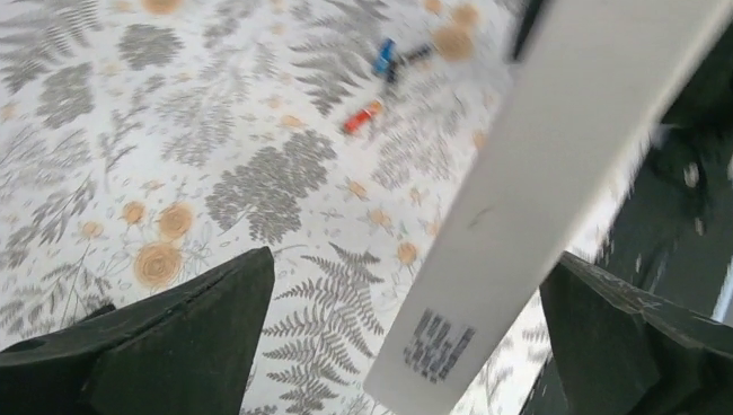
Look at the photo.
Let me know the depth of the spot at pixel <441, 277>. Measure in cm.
12.9 centimeters
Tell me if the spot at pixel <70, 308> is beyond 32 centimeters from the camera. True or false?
true
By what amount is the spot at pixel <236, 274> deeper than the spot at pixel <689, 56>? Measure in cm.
4.7 centimeters
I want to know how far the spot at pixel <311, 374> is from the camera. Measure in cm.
41.5 centimeters
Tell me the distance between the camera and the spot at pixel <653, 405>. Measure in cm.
7.7 centimeters
